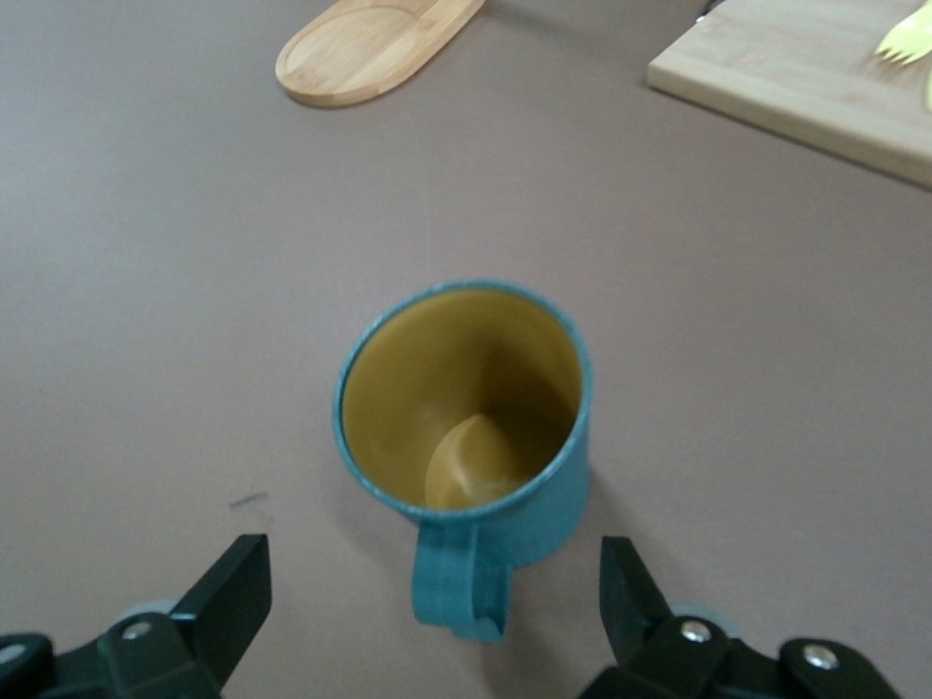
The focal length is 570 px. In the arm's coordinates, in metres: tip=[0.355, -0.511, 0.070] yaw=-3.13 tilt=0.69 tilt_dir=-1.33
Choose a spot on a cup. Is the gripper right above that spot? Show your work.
Cup: pixel (463, 396)
Going straight down, the gripper lands at: (435, 569)
Error right in the picture ≈ -0.002 m
Error up in the picture ≈ 0.088 m
Picture right, in the arm's axes = (cos(yaw), sin(yaw)) = (cos(-3.13), sin(-3.13)) = (-1.000, -0.012)
Picture up, in the arm's axes = (-sin(yaw), cos(yaw)) = (0.012, -1.000)
Move = error right * picture right + error up * picture up = -0.002 * (-1.000, -0.012) + 0.088 * (0.012, -1.000) = (0.003, -0.088) m
Goal = tip + move = (0.355, -0.511) + (0.003, -0.088) = (0.358, -0.599) m
Length of the move = sqrt(0.003^2 + (-0.088)^2) = 0.088 m
Lined up (within 0.02 m)? 0.088 >= 0.02, so no
